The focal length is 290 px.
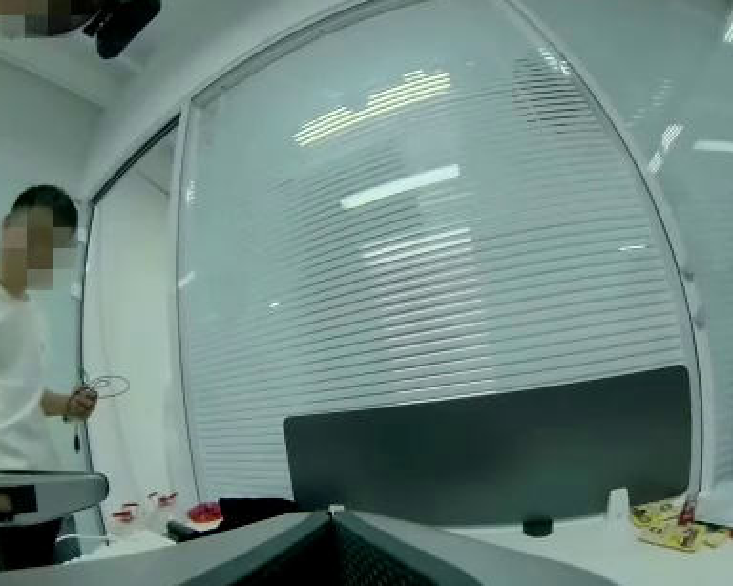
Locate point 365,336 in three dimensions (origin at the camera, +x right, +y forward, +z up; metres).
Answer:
(-0.001, 0.571, -0.087)

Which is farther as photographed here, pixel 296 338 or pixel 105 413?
pixel 105 413

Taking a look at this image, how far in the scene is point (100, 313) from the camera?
3.509ft

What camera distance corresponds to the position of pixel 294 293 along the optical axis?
0.652m

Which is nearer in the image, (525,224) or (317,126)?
(525,224)

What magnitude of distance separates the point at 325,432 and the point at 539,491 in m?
0.407

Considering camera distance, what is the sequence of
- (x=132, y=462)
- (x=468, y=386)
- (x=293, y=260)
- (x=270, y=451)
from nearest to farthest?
(x=468, y=386) → (x=270, y=451) → (x=293, y=260) → (x=132, y=462)

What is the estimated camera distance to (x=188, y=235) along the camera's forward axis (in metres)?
0.842

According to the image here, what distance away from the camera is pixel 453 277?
1.802ft

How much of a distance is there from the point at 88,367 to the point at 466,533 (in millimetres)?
1672

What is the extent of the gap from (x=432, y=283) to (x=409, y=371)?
174mm

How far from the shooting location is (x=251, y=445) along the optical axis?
1.911 feet

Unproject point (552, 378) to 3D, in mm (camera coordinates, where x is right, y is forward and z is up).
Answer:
(326, 441, -133)

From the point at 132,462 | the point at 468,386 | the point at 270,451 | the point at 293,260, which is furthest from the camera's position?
the point at 132,462

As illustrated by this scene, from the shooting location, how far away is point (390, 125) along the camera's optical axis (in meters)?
0.700

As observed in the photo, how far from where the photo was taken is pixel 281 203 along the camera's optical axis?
74.0 centimetres

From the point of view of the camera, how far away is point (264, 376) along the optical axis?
620 mm

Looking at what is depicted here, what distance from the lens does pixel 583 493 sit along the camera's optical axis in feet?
1.129

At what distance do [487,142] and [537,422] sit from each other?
0.570 m

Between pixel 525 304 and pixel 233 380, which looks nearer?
pixel 525 304

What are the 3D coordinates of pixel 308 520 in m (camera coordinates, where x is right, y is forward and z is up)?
(-0.020, 0.079, -0.079)

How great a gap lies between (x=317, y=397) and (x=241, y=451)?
0.262 m

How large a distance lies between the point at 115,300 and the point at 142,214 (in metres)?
0.408
